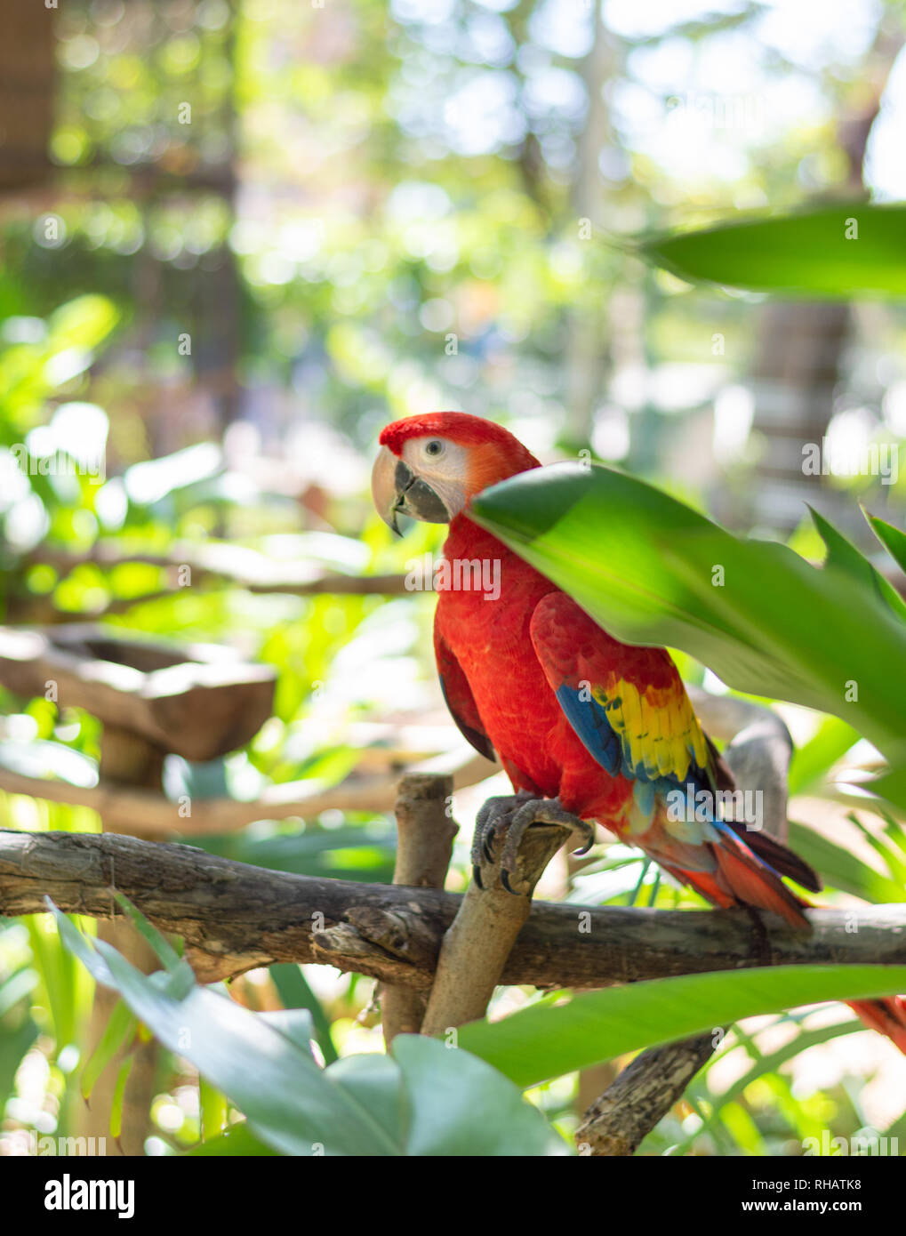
- In this image, is the wooden branch at (418, 873) narrower than 8 centimetres? True or false?
- true
- The wooden branch at (418, 873) vs the green leaf at (335, 1093), which is nearer the lens?
- the green leaf
